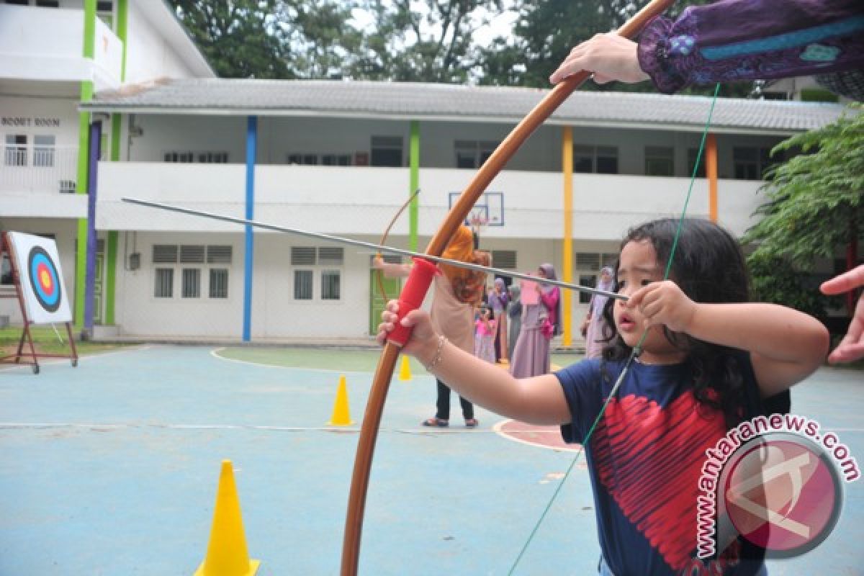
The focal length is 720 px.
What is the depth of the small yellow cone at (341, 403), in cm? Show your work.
Endpoints: (340, 375), (340, 426)
Real size: about 37.2 cm
Size in pixels = 426 - 375 = 51 px
Depth = focal length * real size / size in pixels = 720 * 37.2 / 51 = 525.2 cm
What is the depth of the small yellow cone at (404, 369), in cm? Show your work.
Endpoints: (405, 355), (405, 380)
Real size: about 29.6 cm
Size in pixels = 380 - 355 = 25 px
Depth = focal length * real size / size in pixels = 720 * 29.6 / 25 = 852.5 cm
